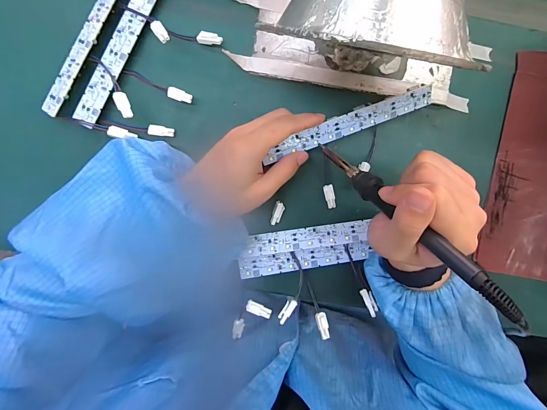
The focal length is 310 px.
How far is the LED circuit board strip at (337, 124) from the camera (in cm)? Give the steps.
Opposite edges: (266, 155), (432, 91)
Actual span parallel to the image plane ≈ 18.2 cm
Span in pixels = √((432 − 266)² + (155 − 91)²) = 178 px
Distance from the camera = focal length × actual span / span in pixels = 310 × 18.2 / 178 = 31.7 cm
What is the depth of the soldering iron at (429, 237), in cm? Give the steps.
Opposite edges: (321, 145), (528, 326)
Actual span parallel to the image plane ≈ 21.3 cm
Span in pixels = √((528 − 321)² + (326 − 145)²) = 275 px
Distance from the camera = focal length × actual span / span in pixels = 310 × 21.3 / 275 = 24.0 cm
